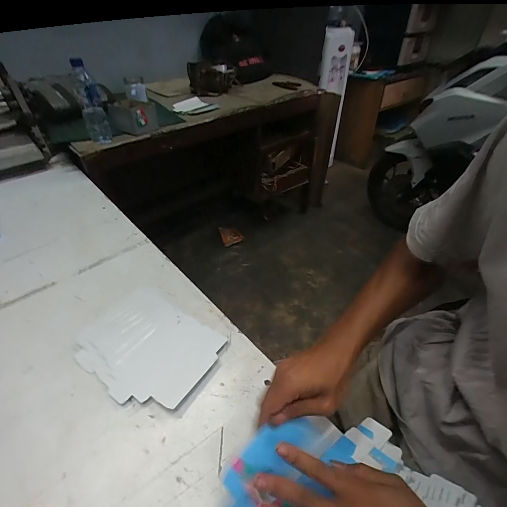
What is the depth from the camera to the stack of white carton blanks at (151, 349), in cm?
48.1
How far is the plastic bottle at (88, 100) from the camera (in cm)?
89.3
